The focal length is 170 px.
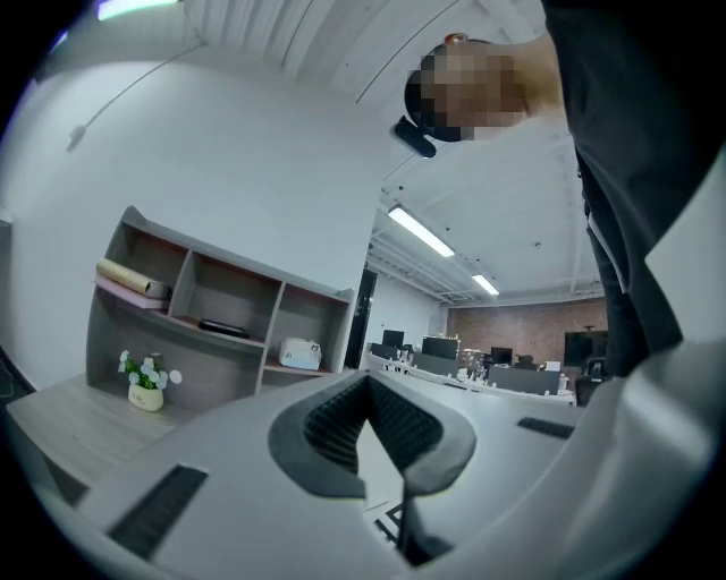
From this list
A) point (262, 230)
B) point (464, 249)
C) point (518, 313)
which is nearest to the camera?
point (262, 230)

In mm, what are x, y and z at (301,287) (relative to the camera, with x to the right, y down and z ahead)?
(-201, -11, 531)

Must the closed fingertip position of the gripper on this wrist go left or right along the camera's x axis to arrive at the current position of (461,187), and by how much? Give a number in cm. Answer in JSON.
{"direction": "right", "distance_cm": 101.5}

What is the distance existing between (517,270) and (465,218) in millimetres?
1835

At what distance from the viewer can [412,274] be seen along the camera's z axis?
368.6 centimetres

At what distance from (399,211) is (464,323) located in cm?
388.2

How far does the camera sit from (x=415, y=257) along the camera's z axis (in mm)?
3050

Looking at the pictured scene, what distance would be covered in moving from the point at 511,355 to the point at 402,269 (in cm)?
309.4

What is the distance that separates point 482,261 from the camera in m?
2.677

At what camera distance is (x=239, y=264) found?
432 millimetres

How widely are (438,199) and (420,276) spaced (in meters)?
2.165

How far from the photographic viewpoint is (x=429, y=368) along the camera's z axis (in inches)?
82.57

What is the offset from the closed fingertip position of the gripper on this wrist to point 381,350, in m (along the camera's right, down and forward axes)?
(0.303, 0.984, 2.735)

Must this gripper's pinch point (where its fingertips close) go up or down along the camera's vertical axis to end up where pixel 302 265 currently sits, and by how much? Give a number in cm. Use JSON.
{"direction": "up", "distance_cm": 15.1}

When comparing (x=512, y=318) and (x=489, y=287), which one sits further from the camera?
(x=512, y=318)

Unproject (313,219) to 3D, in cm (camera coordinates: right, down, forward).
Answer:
(-21.2, -30.4, 67.9)

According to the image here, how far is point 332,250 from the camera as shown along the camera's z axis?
720mm

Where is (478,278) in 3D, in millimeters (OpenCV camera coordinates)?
(1986, -218, 2646)

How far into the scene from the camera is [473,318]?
13.194ft

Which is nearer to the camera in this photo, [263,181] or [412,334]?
[263,181]

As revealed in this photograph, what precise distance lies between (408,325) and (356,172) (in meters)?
3.561

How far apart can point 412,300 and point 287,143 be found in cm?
385.3

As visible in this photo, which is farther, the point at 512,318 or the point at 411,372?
the point at 512,318

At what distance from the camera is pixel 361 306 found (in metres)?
3.483

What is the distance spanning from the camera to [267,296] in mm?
566

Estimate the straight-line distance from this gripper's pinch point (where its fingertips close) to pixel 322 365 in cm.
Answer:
58.9

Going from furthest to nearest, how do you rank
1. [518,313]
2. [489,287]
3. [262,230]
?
[518,313]
[489,287]
[262,230]
